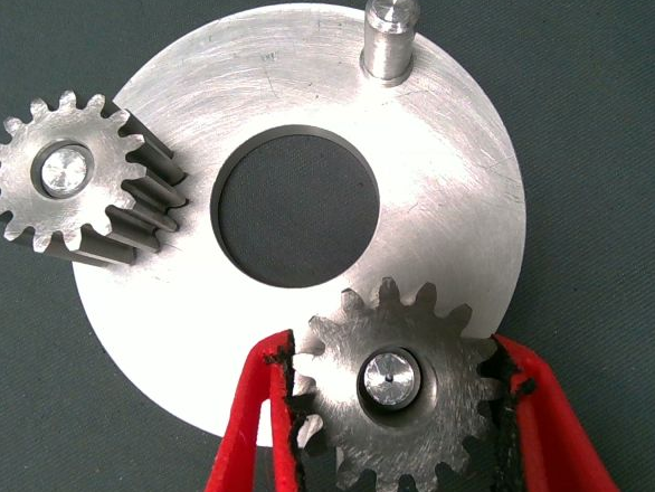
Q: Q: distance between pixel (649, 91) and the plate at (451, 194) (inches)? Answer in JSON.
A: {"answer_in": 3}
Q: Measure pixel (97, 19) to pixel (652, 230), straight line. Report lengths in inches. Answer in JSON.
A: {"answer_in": 8}
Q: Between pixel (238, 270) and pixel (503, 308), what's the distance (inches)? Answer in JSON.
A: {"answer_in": 3}
